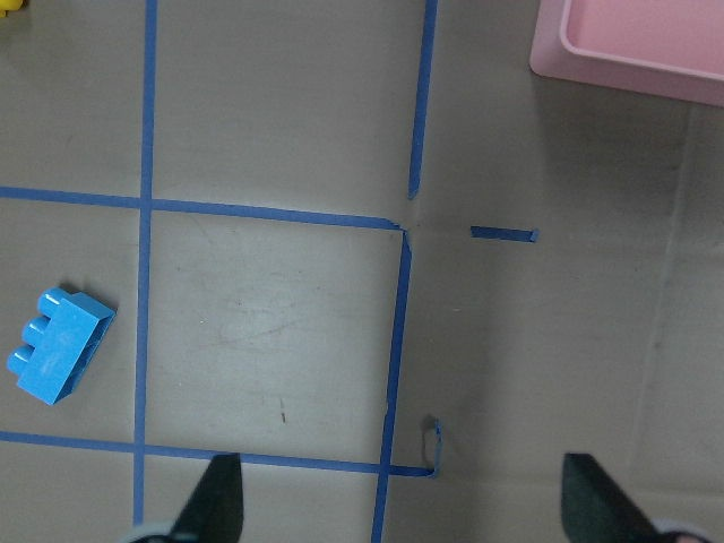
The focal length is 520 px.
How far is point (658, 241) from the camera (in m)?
0.48
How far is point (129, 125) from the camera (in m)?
0.47
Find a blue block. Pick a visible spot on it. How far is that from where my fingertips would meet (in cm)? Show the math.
Where the fingertips would meet: pixel (405, 461), depth ≈ 16.0 cm
Blue block: pixel (60, 344), depth ≈ 46.8 cm
Forward = object depth − fingertip depth = 46.8 − 16.0 = 30.8 cm
Right of the fingertips ≈ -28.6 cm
Down from the fingertips ≈ 0.8 cm
Total distance = √(forward² + right² + down²) = √(30.8² + (-28.6)² + 0.8²) = 42.0 cm
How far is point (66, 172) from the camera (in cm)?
47.3
